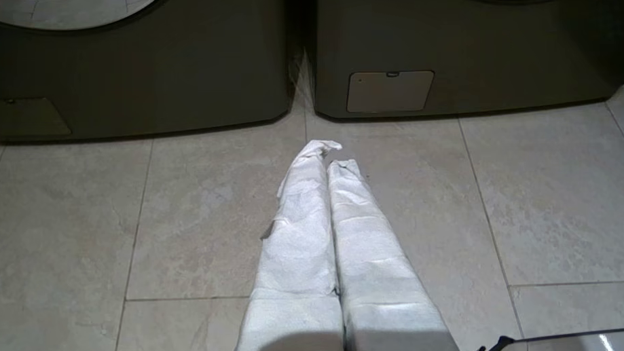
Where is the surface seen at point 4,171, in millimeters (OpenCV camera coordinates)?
(-671, -10, 929)

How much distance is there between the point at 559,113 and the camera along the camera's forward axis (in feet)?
3.356

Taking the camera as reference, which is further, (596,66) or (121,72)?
(596,66)

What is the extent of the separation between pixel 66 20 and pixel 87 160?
0.349 meters

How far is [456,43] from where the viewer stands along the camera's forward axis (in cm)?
83.4

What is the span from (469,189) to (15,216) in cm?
92.0

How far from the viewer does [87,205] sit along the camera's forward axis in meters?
0.886

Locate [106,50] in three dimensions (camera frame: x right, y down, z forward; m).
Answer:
(-0.360, -0.219, 0.767)

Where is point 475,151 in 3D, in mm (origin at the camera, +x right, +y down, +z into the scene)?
(342, -50, 963)

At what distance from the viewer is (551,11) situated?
2.613 feet

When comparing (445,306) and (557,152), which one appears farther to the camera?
(557,152)

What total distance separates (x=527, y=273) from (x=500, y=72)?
390mm

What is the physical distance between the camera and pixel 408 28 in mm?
797

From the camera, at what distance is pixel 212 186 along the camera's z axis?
914mm

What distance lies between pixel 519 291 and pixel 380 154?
0.370 metres

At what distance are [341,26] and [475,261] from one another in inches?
18.97

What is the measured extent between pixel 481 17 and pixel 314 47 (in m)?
0.298

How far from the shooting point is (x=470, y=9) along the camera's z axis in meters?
0.773

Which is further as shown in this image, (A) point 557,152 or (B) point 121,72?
(A) point 557,152

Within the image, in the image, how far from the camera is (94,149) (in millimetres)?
967

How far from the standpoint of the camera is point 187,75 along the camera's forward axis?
0.844m
